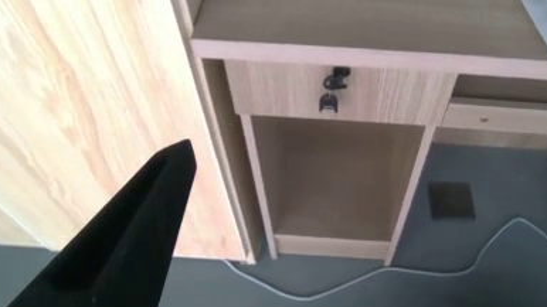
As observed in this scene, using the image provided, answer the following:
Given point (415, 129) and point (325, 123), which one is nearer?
point (415, 129)

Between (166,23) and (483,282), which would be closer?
(166,23)

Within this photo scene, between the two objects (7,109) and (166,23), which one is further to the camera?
(7,109)

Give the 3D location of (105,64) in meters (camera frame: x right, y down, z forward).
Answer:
(-0.172, -0.092, 0.507)

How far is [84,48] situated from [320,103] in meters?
0.246

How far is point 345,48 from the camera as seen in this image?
17.81 inches

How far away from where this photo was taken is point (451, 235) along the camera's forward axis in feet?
3.062

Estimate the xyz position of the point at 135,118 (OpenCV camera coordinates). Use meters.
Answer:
(-0.161, -0.041, 0.571)

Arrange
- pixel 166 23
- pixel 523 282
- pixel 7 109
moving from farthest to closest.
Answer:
pixel 523 282, pixel 7 109, pixel 166 23

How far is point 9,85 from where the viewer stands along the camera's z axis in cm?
55.4

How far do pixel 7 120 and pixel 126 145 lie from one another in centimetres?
13.9

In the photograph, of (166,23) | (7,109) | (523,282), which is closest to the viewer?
(166,23)

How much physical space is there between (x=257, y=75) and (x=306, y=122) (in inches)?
19.95

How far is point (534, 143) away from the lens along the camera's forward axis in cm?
103.3

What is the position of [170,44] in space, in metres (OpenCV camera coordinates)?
(-0.099, -0.107, 0.474)

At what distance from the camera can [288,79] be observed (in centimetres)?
50.8

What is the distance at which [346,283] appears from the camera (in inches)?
35.32

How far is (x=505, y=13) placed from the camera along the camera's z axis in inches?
18.62

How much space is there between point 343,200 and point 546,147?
545 millimetres

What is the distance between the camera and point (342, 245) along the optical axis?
863mm

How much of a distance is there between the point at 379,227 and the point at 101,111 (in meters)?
0.525

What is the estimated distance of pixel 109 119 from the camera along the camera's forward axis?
0.579 metres

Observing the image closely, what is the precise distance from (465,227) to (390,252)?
0.682 ft
